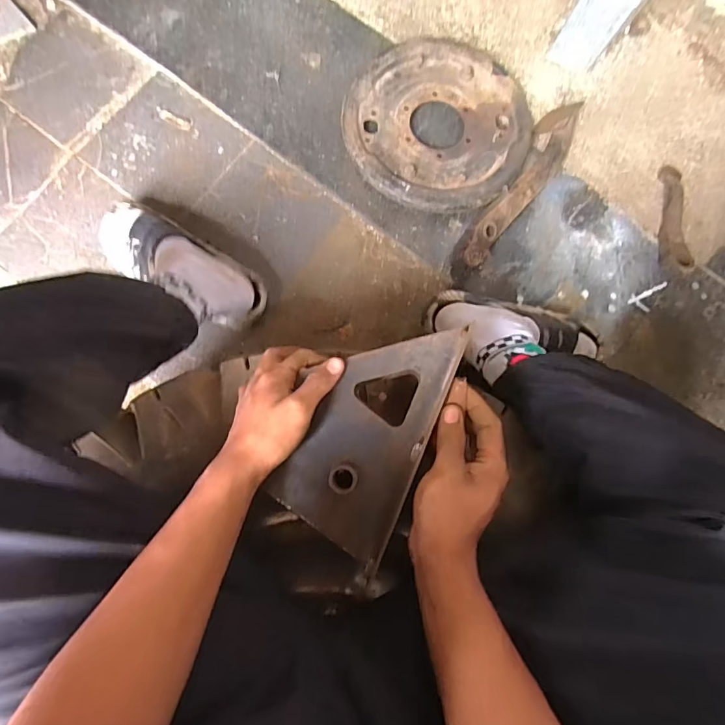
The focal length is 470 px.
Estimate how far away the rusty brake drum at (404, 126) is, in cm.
76.2
